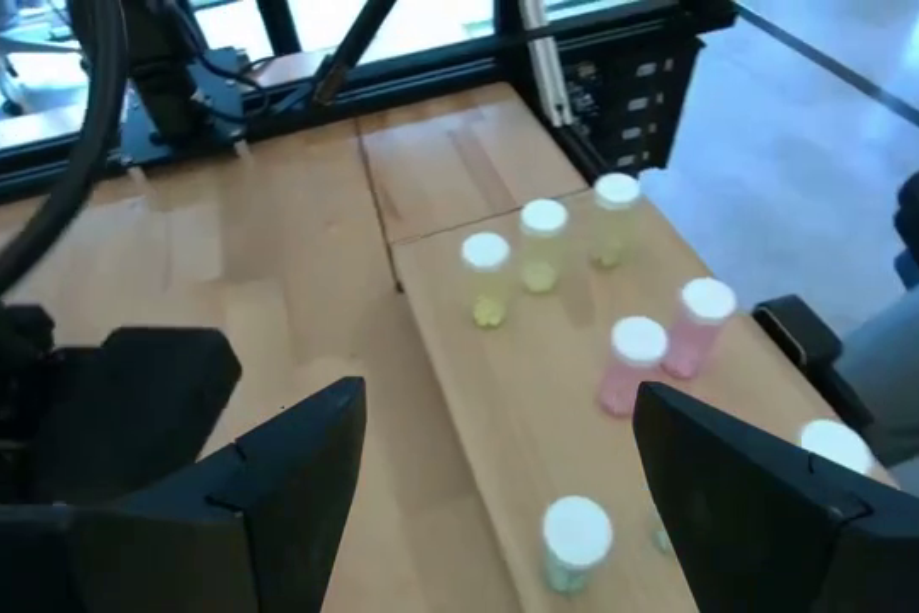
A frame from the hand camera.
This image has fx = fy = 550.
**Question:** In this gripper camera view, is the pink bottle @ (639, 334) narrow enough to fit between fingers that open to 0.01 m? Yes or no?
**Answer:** No

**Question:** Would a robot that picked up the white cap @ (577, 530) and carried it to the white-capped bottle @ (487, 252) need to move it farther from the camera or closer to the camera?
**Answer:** Farther

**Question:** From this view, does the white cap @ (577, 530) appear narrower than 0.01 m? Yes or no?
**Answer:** No

